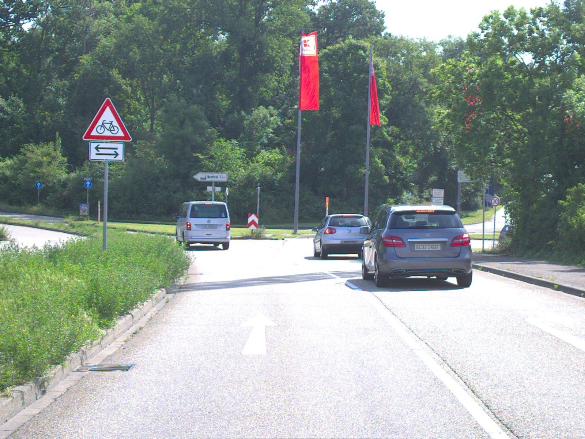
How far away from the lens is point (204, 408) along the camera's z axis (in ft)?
33.2

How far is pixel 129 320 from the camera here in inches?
557

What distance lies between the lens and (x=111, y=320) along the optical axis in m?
13.8

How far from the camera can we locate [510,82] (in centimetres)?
4033

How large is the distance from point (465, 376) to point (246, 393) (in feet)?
7.36

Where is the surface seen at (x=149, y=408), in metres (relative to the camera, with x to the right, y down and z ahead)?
(-1.14, 1.50, 9.99)

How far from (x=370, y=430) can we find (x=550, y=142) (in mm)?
29724

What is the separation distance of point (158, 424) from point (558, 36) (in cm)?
3284

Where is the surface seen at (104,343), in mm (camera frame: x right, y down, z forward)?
(-1997, 1306, 13293)

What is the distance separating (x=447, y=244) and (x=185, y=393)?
11.6 m

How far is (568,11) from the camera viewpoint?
40263mm

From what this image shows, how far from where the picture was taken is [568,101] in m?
37.8

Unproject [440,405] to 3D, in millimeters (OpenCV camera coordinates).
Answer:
(1201, 1496, 10157)

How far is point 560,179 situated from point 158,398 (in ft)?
95.1

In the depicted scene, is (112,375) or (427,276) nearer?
(112,375)

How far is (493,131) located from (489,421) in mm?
32451

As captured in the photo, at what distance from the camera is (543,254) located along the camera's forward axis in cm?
3851

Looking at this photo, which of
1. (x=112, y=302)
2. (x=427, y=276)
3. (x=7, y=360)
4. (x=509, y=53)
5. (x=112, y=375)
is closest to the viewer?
(x=7, y=360)

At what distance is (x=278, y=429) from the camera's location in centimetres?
895

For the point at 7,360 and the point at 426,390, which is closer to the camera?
the point at 7,360

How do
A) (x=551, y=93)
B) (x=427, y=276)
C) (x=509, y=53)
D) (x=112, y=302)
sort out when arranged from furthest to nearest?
(x=509, y=53) → (x=551, y=93) → (x=427, y=276) → (x=112, y=302)

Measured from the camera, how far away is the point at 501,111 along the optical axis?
4008cm

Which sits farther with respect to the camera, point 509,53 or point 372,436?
point 509,53
